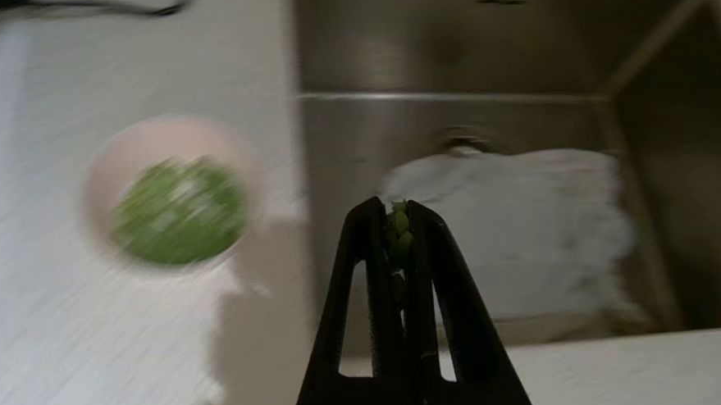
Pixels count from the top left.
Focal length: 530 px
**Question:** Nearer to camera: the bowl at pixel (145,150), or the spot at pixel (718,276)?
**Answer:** That would be the bowl at pixel (145,150).

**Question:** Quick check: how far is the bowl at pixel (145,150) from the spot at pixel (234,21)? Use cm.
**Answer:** Estimated: 15.5 centimetres.

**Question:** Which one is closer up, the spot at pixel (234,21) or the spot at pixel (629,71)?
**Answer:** The closer one is the spot at pixel (234,21).

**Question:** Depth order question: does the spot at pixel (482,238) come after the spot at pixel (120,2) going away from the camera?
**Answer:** yes

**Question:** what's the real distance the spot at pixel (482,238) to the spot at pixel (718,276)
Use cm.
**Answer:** Somewhere around 26.4 centimetres.

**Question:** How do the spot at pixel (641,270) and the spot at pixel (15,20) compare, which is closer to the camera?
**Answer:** The closer one is the spot at pixel (15,20).

